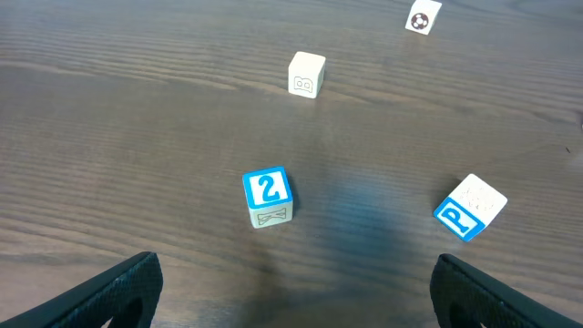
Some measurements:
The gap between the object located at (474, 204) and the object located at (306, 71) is 14.8 cm.
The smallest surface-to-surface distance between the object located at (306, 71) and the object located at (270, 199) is 10.9 cm.
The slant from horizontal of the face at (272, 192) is 1 degree.
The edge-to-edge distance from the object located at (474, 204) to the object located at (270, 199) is 10.6 cm.
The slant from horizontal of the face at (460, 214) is 88 degrees.
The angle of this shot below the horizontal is 54 degrees.
